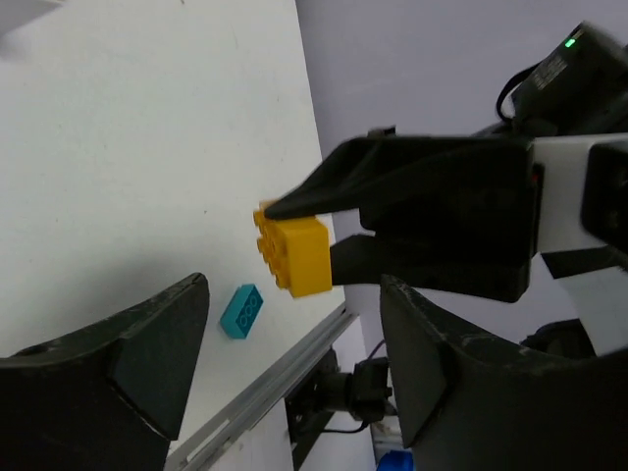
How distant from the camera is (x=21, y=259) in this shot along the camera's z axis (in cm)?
26.6

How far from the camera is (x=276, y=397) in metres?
0.533

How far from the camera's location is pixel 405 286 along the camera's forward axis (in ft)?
0.417

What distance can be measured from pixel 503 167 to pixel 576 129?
93 millimetres

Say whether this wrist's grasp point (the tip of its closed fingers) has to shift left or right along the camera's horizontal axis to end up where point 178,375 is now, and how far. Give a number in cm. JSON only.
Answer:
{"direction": "left", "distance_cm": 3.3}

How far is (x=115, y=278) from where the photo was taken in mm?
333

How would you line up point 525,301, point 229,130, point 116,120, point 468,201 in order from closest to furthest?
point 468,201 < point 116,120 < point 229,130 < point 525,301

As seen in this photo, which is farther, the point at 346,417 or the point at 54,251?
the point at 346,417

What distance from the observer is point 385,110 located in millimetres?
824

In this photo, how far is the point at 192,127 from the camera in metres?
0.453

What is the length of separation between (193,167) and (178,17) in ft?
0.591

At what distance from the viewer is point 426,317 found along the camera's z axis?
9.8 cm

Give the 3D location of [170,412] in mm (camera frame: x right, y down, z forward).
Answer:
(-38, 49, 107)

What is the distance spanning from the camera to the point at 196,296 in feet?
0.433

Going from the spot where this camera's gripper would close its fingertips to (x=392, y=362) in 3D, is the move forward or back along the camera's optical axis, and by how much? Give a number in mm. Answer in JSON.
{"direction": "back", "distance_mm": 27}

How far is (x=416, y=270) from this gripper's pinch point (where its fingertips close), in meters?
0.081

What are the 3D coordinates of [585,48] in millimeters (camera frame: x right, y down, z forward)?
(152, -104, 207)

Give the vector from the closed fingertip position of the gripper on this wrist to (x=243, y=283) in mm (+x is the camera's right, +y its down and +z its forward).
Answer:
(-77, 41, 357)

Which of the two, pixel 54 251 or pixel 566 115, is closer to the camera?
pixel 566 115

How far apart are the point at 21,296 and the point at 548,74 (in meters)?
0.368

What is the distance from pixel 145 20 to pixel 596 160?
428mm

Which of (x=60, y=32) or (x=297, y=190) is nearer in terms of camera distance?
(x=297, y=190)

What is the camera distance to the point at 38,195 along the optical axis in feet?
0.927

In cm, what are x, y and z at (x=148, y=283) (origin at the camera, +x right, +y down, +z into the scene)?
(-15.1, 4.2, 36.6)

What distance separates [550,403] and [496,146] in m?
0.144

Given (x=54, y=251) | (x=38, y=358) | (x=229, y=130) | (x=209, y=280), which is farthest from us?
(x=229, y=130)

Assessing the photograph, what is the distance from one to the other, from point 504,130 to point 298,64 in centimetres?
61.0
